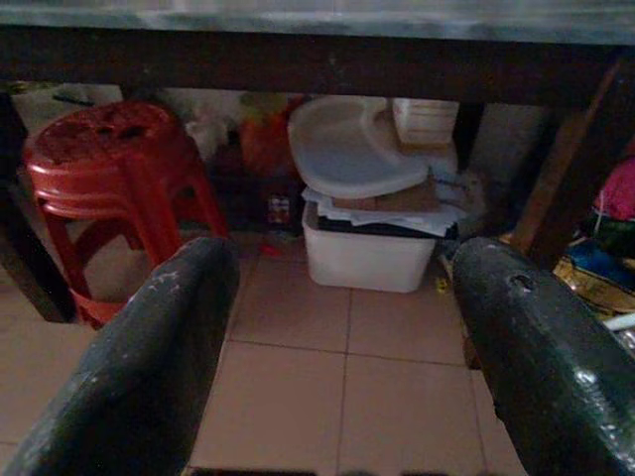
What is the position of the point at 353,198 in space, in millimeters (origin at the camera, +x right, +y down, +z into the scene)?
(74, -79, 896)

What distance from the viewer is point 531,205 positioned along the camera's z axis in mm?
626

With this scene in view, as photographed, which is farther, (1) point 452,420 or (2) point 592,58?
(1) point 452,420

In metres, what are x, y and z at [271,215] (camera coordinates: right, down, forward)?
(-0.139, -0.054, 1.165)

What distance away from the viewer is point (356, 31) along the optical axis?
41.6 cm

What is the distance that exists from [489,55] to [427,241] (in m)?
0.50

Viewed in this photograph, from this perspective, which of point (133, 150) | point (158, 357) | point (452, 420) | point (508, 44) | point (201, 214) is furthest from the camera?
point (201, 214)

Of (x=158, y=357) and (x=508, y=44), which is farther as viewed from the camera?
(x=508, y=44)

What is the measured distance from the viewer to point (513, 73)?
45.0 cm

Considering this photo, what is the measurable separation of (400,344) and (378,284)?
0.514 ft

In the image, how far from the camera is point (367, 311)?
99.5 cm

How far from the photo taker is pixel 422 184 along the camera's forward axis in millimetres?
937

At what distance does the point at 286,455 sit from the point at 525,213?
610mm

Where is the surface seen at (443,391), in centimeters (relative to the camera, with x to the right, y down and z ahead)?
(26.1, 33.2, 85.7)

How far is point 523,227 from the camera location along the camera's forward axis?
25.66 inches

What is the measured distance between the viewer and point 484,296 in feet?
0.27

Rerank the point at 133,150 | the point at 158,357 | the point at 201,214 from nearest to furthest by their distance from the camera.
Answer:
the point at 158,357, the point at 133,150, the point at 201,214

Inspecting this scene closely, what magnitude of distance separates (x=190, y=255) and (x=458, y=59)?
445 millimetres

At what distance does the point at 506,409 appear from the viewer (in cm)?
7.4

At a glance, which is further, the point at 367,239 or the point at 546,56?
the point at 367,239

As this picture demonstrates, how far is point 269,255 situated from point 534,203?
68.9 centimetres

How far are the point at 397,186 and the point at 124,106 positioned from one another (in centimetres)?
58.4

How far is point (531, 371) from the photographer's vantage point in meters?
0.07
